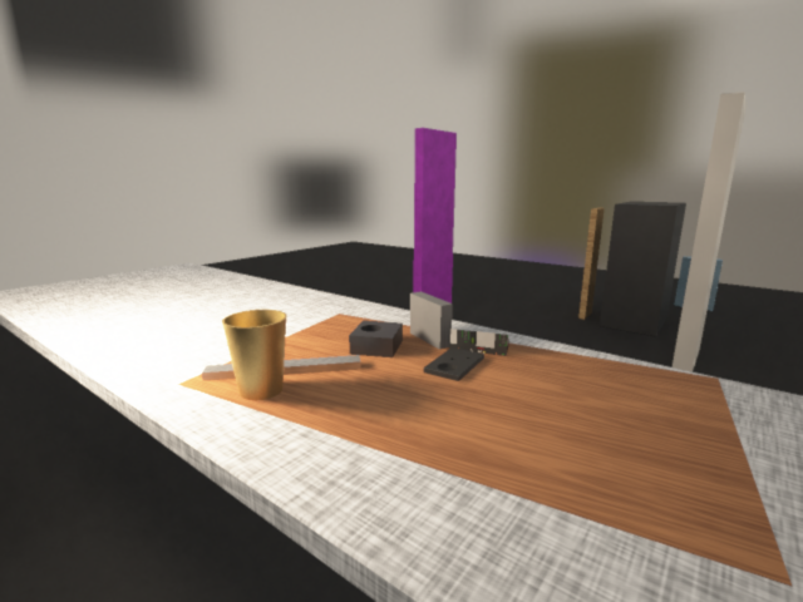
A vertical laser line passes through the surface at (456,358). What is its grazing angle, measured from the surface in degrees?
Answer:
89°
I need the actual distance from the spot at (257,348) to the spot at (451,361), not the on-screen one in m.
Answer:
0.279 metres
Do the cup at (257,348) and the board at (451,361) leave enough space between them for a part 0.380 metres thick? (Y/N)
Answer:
N
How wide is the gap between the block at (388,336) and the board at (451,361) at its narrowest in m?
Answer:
0.067 metres
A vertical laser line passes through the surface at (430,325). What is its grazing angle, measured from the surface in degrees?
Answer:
0°
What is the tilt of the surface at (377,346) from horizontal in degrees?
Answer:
90°
